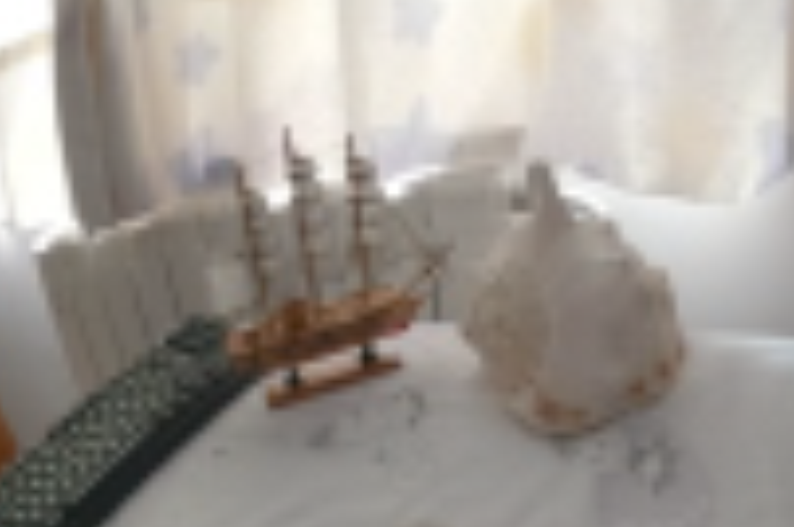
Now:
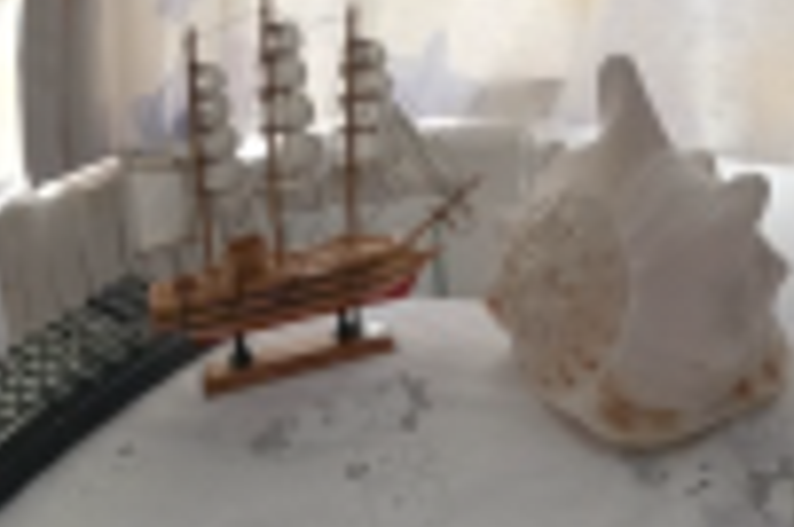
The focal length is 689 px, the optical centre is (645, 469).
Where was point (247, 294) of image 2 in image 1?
[297, 340]
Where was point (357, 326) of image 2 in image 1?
[375, 353]
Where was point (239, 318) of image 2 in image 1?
[293, 355]
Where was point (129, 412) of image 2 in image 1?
[214, 423]
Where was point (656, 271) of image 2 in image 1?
[565, 319]
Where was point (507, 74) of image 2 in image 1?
[478, 127]
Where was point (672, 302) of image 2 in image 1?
[577, 339]
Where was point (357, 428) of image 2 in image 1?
[379, 428]
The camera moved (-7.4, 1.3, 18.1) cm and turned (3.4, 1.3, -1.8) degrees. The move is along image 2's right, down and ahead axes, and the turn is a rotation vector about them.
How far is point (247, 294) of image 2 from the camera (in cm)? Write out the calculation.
Match in image 1: (297, 340)
Lens distortion: too large to triangulate
Estimated depth ≈ 33.7 cm
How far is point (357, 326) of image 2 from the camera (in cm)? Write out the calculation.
Match in image 1: (375, 353)
Lens distortion: too large to triangulate
Estimated depth ≈ 41.1 cm
